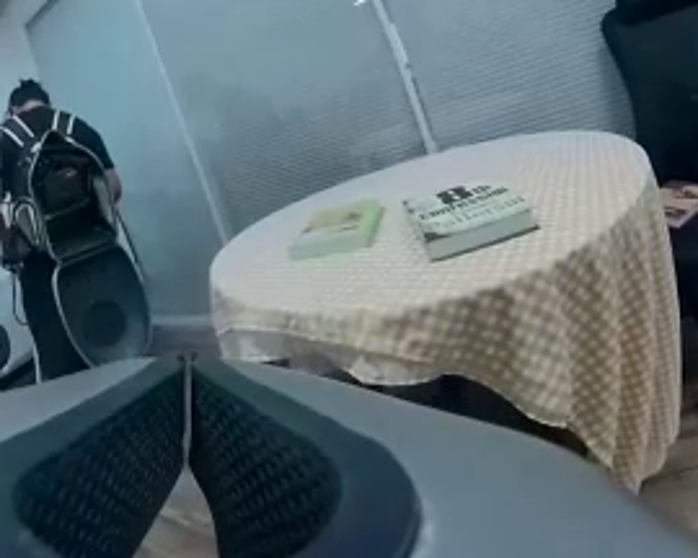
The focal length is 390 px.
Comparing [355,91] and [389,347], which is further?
[355,91]

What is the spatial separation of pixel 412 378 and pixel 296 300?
19.8cm

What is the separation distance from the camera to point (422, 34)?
1338 millimetres

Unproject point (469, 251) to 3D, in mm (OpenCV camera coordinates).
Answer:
(173, -35, 603)

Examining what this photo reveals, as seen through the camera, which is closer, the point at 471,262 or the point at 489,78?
the point at 471,262

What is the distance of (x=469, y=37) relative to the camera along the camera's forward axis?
1311 millimetres

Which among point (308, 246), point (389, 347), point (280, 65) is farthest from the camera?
point (280, 65)

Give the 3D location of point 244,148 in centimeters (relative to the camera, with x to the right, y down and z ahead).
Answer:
(-46.4, -60.0, 171.8)

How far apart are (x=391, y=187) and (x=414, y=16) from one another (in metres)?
0.736

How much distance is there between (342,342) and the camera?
556mm

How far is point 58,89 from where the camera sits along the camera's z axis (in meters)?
1.809

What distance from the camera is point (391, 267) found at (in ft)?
2.097

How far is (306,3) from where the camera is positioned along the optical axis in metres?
1.348

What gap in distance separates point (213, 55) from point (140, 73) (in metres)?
0.485

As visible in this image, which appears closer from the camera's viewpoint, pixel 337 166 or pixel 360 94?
pixel 360 94

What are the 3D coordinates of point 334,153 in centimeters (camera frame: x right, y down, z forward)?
(-4.2, -52.0, 163.8)

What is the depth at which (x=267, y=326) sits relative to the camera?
0.628 m

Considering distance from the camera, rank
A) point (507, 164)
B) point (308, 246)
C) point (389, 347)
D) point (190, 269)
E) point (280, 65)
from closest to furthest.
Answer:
point (389, 347), point (308, 246), point (507, 164), point (280, 65), point (190, 269)

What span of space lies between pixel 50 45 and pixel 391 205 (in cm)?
242.1

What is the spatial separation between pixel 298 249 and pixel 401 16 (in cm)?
110.0

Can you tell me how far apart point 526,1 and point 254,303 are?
138.6cm

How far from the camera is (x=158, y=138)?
1804mm

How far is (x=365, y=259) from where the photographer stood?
69.5 cm
